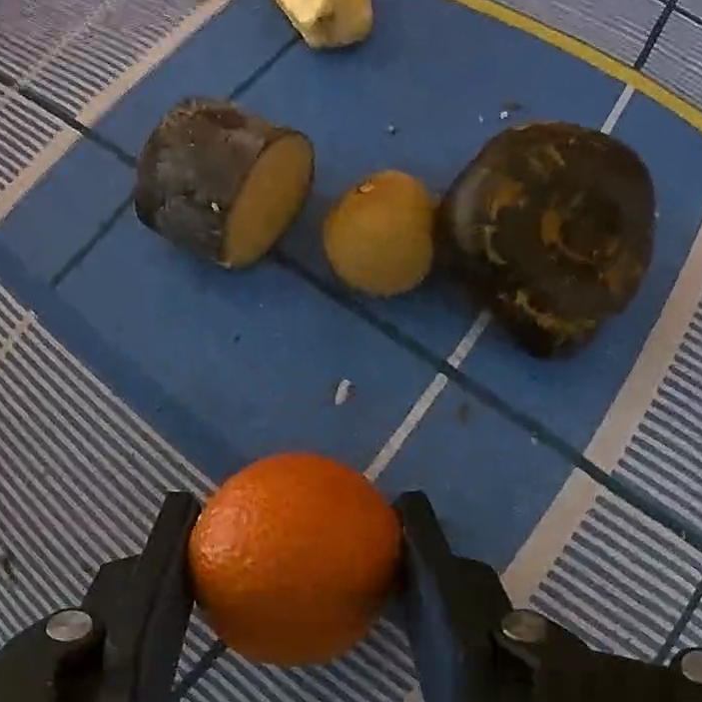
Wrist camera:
<question>If this camera image were flipped horizontally twice, which side of the orange at (296, 559) would the dark round root be on: left or right?</question>
<answer>right</answer>
<question>To carry the orange at (296, 559) over to the dark round root, should the arm head toward the right side of the frame?</question>
<answer>yes</answer>
<question>If the photo is cropped starting at the lower edge, would the dark round root be removed before the orange at (296, 559)?</question>
<answer>no</answer>
